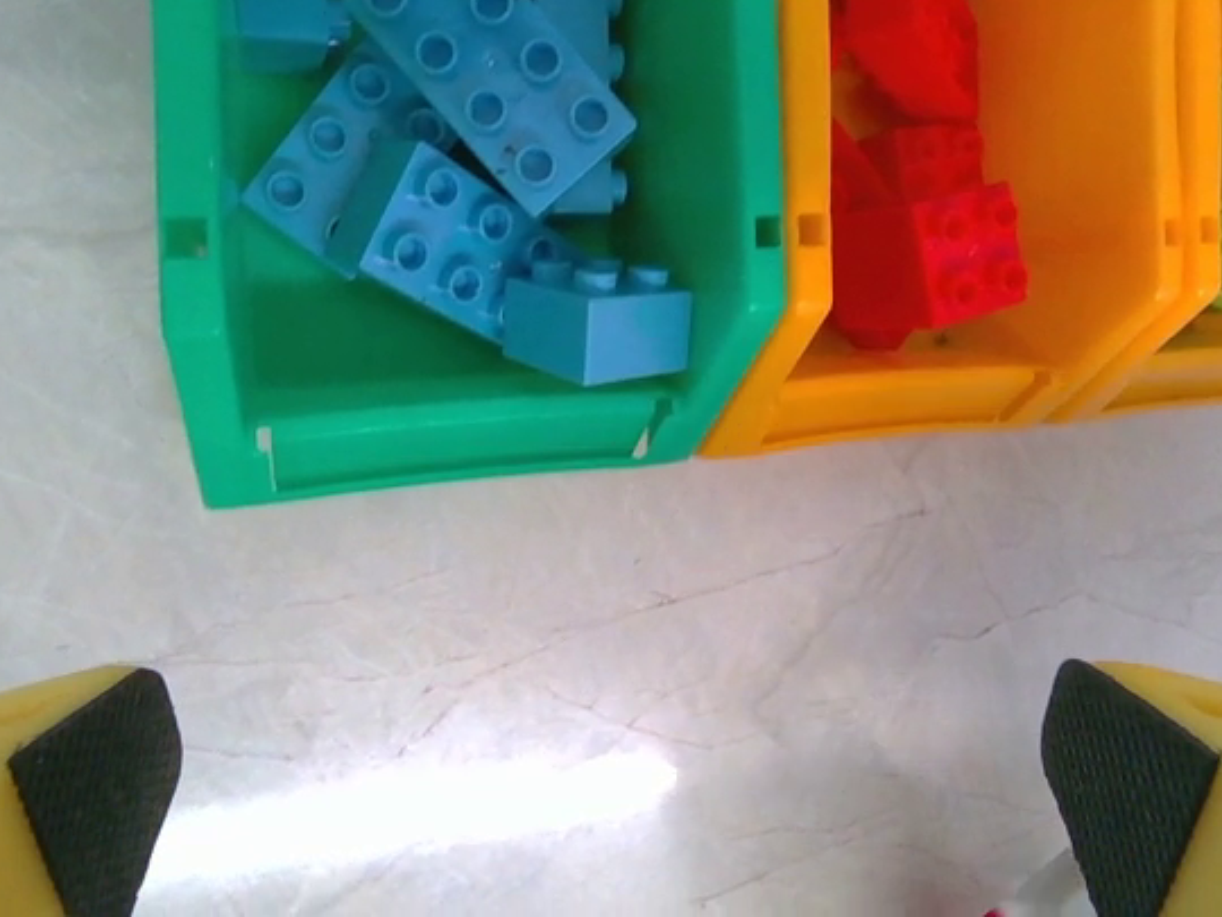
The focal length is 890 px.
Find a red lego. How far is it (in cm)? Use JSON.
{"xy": [910, 32], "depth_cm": 22.7}
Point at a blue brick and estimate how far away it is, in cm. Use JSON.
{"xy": [442, 5], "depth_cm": 19.3}
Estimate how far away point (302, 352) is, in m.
0.228
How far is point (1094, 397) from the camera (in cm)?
26.6
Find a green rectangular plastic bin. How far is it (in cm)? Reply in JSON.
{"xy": [397, 383], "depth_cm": 21.3}
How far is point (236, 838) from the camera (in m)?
0.231
